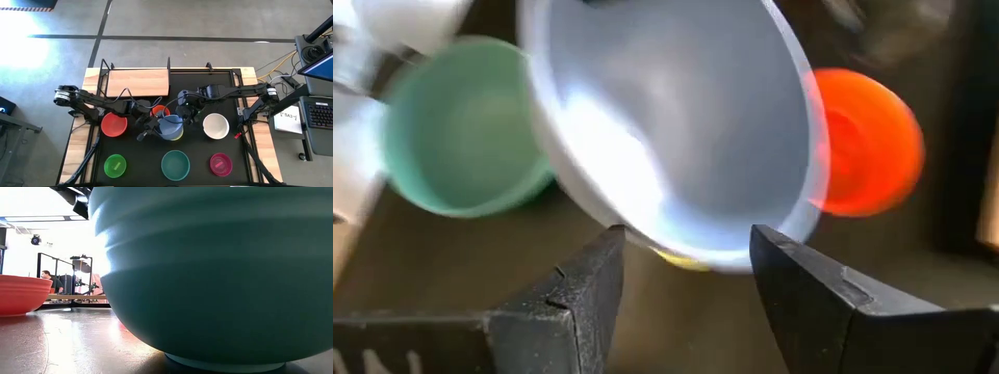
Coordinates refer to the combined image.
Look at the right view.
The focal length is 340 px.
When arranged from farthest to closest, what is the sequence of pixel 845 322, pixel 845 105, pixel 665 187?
pixel 845 105 > pixel 665 187 > pixel 845 322

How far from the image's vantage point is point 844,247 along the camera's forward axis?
0.302 m

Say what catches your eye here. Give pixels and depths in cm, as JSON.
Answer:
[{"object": "blue bowl", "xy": [666, 125], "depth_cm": 18.9}]

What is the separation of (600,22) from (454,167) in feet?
0.761

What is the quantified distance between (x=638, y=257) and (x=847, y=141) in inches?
8.71

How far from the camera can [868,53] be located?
1.090ft

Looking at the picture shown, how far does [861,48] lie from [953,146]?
126 millimetres

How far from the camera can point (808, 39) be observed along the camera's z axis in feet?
1.108

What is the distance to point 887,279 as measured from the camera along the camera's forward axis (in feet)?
0.970

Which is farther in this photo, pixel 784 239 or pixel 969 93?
pixel 969 93

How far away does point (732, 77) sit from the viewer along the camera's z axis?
0.185 meters

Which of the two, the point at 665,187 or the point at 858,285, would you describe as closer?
the point at 858,285

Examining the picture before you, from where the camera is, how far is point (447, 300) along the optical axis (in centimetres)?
31.5

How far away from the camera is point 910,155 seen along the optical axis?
26.4cm

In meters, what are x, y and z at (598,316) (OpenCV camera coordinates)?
(-0.014, 0.029, 0.075)

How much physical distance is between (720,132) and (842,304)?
0.135 meters

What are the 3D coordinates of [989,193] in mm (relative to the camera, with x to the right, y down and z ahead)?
(261, 6, 268)

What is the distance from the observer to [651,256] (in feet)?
1.023
